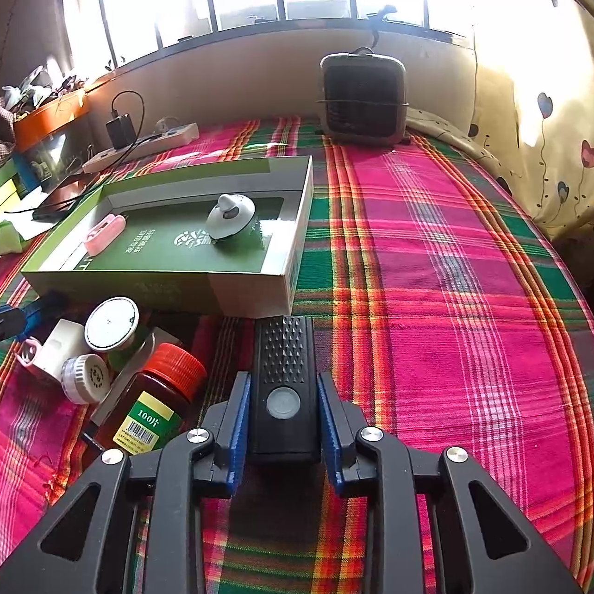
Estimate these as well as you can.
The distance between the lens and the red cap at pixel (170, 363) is 12 centimetres.
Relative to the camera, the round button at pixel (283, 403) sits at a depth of 11 centimetres.
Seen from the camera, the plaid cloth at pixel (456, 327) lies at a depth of 14 centimetres.
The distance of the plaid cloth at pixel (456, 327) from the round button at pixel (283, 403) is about 11 centimetres.
